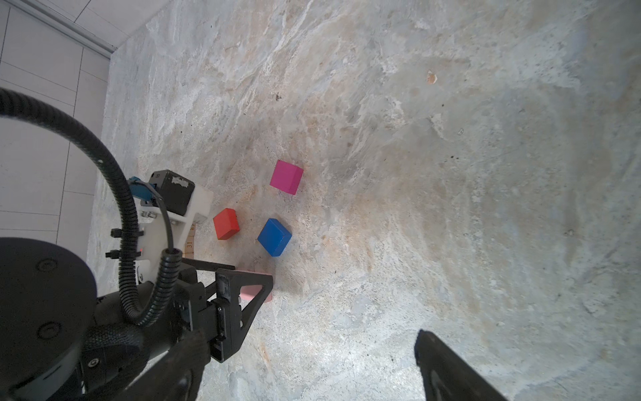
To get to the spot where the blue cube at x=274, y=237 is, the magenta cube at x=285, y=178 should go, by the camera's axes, 0.012 m left, 0.061 m down and 0.001 m back.
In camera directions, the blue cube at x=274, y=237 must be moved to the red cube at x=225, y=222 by 0.071 m left, 0.015 m up and 0.043 m forward.
